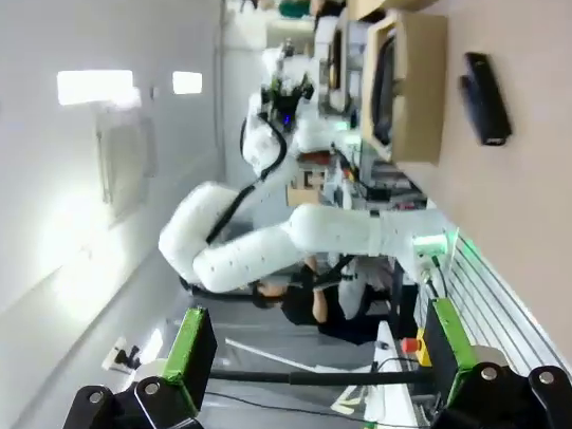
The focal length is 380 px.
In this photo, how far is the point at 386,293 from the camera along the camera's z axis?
308.0 cm

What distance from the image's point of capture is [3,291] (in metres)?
1.59

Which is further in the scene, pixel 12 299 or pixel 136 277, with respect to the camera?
pixel 136 277

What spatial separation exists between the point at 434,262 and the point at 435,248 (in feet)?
0.12

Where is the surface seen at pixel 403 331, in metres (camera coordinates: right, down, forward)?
(0.747, 0.748, 2.313)

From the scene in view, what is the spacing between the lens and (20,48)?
1618 millimetres

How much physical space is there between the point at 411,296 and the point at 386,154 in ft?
5.95

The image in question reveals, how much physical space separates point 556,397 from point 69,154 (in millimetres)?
2608

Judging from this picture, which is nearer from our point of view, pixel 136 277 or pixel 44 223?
pixel 44 223

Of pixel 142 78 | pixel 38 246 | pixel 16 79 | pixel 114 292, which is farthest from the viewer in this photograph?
pixel 142 78

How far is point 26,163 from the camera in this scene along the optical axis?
1.79m

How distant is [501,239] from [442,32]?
34.5 centimetres

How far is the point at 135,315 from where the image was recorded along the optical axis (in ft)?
10.33

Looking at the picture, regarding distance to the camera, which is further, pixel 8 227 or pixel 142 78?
pixel 142 78

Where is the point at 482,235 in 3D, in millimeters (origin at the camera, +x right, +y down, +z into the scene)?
(242, 26, 433)

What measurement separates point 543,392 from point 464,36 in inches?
20.51

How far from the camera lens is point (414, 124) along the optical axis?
0.58 m

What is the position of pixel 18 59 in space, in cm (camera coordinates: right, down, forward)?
(-145.7, -83.5, 161.8)

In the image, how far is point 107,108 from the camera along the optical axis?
2613 millimetres

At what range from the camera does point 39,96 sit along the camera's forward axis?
1846 mm

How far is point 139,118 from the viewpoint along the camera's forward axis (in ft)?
10.26

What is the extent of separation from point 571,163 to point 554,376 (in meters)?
0.25

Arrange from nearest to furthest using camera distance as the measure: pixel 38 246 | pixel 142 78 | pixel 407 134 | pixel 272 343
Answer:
pixel 407 134
pixel 38 246
pixel 142 78
pixel 272 343
